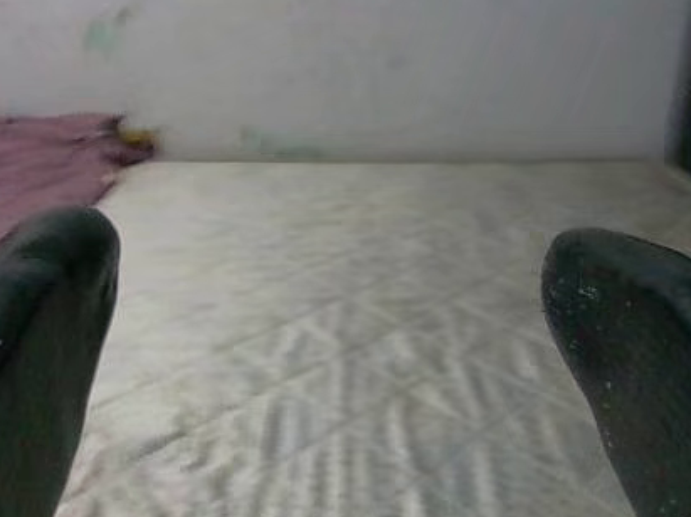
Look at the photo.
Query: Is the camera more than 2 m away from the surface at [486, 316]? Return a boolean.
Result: False
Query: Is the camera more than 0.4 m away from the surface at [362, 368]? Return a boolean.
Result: True
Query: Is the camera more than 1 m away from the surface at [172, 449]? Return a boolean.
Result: False
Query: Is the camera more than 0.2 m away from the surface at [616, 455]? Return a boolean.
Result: False
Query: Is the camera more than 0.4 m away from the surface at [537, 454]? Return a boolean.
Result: True
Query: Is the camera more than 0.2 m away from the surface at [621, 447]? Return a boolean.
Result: False
